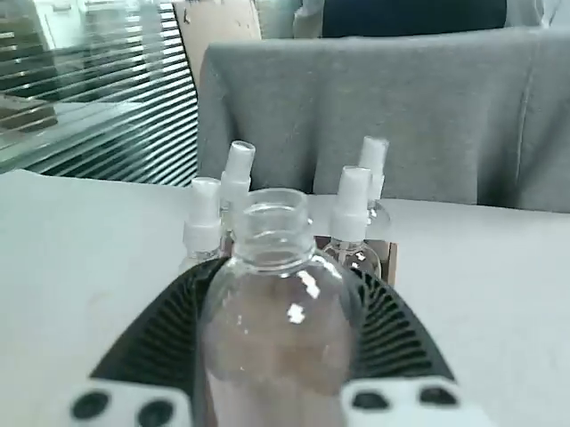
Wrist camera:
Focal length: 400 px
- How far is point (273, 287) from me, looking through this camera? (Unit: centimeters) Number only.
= 10.6
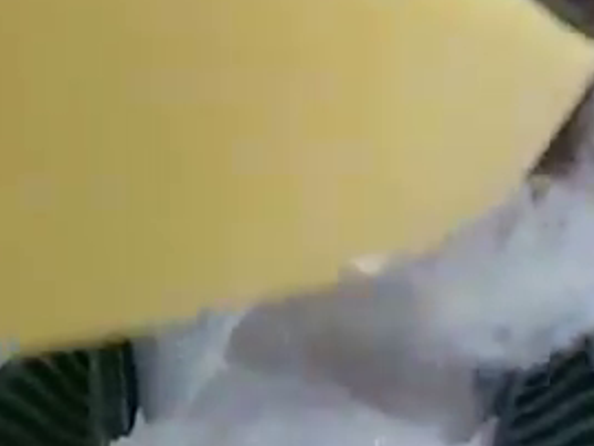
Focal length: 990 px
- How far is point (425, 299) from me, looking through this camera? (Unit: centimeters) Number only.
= 11.0
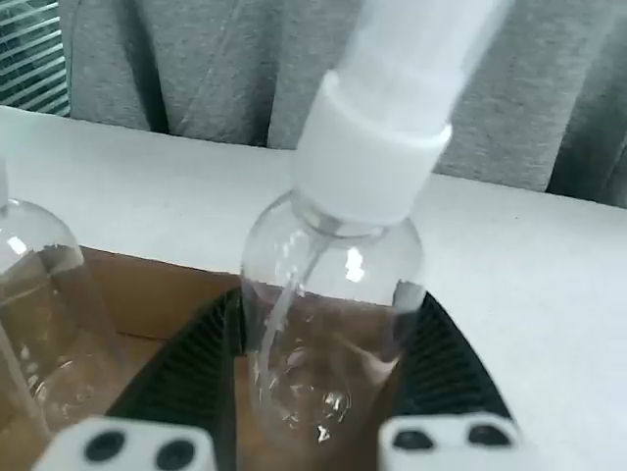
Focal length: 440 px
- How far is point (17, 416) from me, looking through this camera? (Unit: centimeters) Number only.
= 18.5
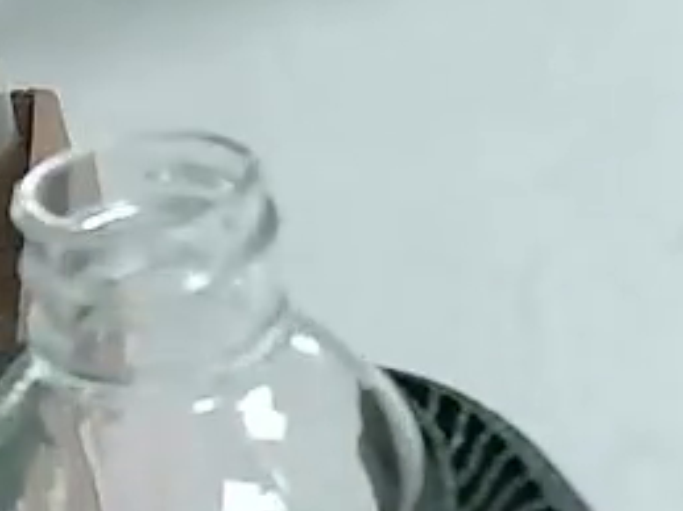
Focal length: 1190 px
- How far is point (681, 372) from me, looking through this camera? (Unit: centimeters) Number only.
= 30.5
